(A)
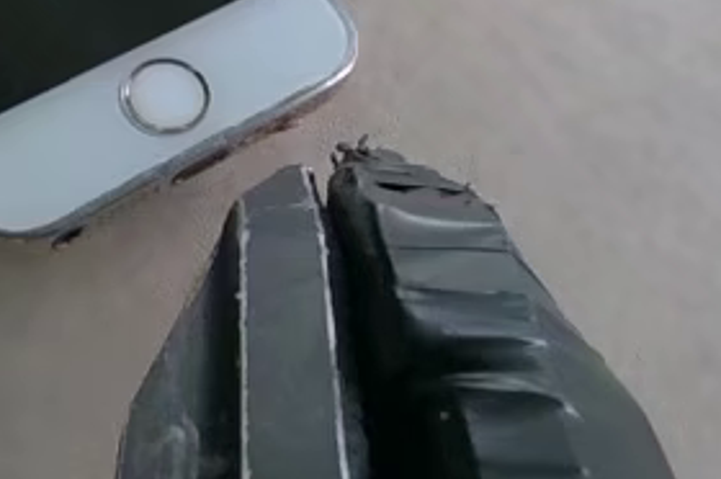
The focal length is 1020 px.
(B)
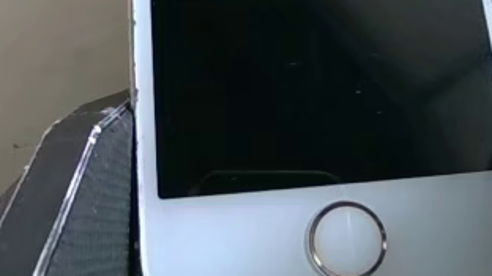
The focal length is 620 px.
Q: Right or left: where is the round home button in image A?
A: left
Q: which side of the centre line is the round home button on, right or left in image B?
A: right
